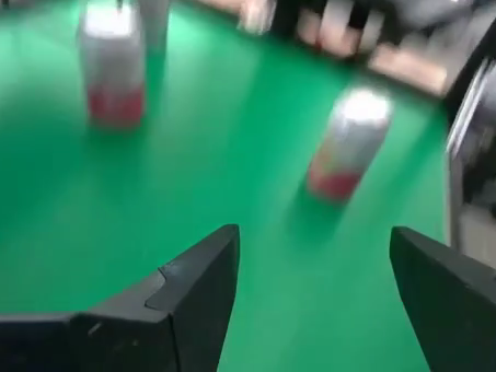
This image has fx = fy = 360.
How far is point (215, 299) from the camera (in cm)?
8.0
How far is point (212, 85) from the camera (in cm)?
53.8
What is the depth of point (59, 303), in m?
0.273
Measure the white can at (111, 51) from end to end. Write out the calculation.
Physical span ≈ 13.1 cm
Edges: (106, 5), (120, 125)
Span in pixels = √((120 − 106)² + (125 − 5)²) = 121 px
